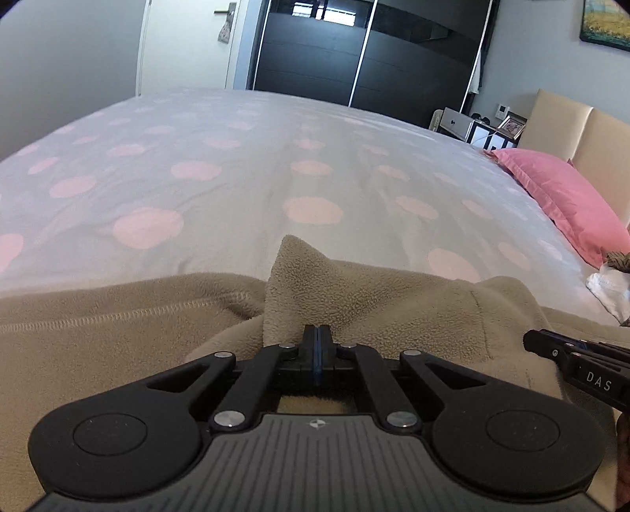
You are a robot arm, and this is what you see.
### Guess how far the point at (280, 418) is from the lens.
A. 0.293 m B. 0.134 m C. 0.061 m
C. 0.061 m

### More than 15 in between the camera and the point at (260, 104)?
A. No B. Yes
B. Yes

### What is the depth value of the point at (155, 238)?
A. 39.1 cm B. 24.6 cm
B. 24.6 cm

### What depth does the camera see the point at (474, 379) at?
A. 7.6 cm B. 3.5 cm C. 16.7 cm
A. 7.6 cm

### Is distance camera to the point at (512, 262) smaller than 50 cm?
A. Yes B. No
A. Yes

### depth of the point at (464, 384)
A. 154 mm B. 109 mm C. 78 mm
C. 78 mm

